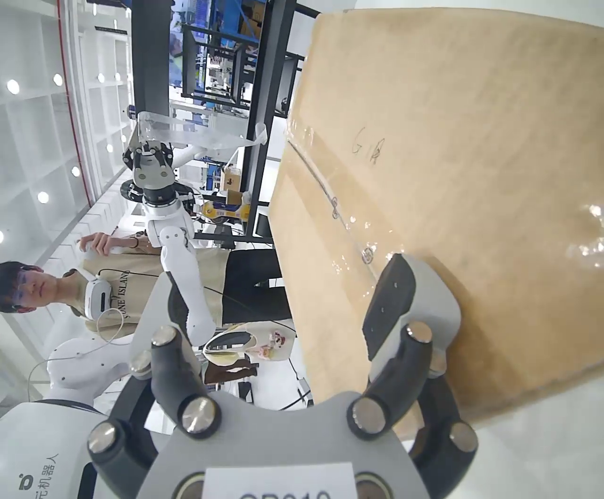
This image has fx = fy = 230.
Distance from pixel 189,65 to pixel 374,198 in inches? Round it.
Answer: about 83 in
Tell me how far into the scene pixel 374,198 sits, measured from the camera. (Unit: inches) Round it.
Answer: about 6 in
what is distance between pixel 177,306 and pixel 148,176
(Unit: inches) Round it.
Answer: about 18 in
What is the true 3D distance from pixel 387,365 to pixel 123,419 in inches? Round it.
Answer: about 3 in
Depth to pixel 387,365, please. (Unit: inches) Round it.
Answer: about 3 in
please estimate depth for pixel 148,176
(Unit: inches) Round it.
Answer: about 17 in
